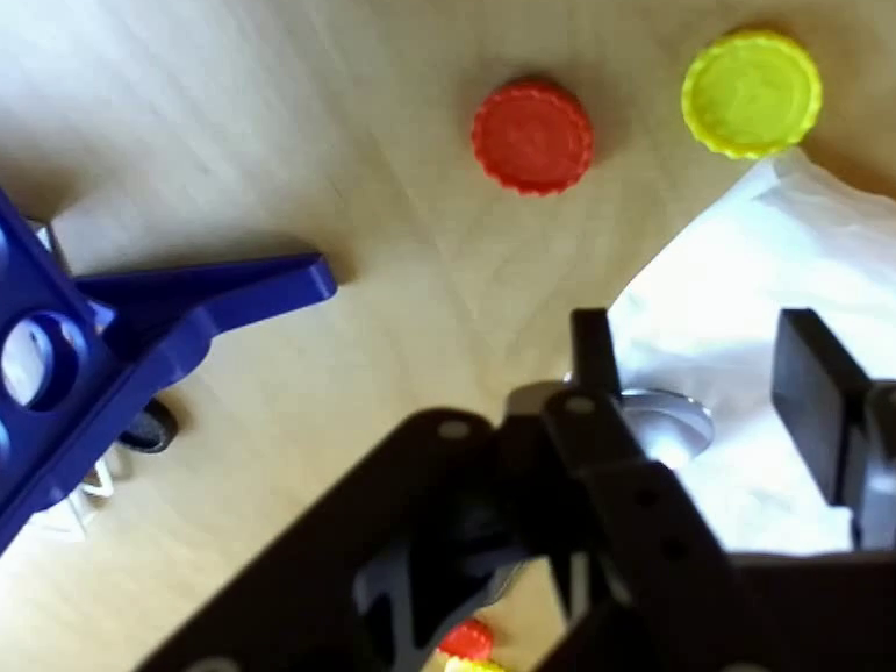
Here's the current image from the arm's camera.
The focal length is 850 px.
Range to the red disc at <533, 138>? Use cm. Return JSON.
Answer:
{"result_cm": 22}
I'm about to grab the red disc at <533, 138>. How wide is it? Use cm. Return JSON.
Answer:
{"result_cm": 3}
